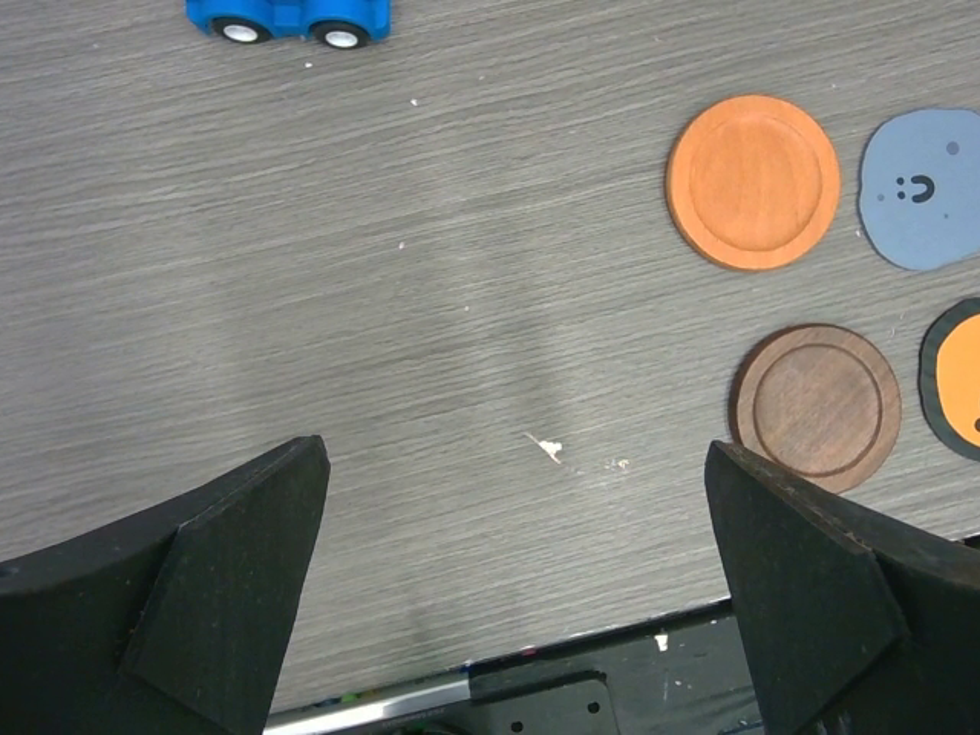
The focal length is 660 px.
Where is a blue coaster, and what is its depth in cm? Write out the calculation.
Position in the image: (934, 167)
Opposite edges: (935, 109), (935, 267)
Size in the image = 267 - 109 = 158 px
Physical size ≈ 8.3 cm
Depth = focal length * physical size / size in the image = 660 * 8.3 / 158 = 34.7 cm
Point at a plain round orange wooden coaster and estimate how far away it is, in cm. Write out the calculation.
Position in the image: (754, 176)
Opposite edges: (666, 182), (839, 182)
Size in the image = 839 - 666 = 173 px
Physical size ≈ 9.1 cm
Depth = focal length * physical size / size in the image = 660 * 9.1 / 173 = 34.7 cm
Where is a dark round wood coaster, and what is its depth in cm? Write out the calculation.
Position in the image: (816, 391)
Opposite edges: (746, 361), (894, 440)
Size in the image = sqrt((894 - 746)^2 + (440 - 361)^2) = 168 px
Physical size ≈ 9.0 cm
Depth = focal length * physical size / size in the image = 660 * 9.0 / 168 = 35.4 cm
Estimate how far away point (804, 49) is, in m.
0.34
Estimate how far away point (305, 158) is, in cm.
33.1
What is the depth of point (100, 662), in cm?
6.9
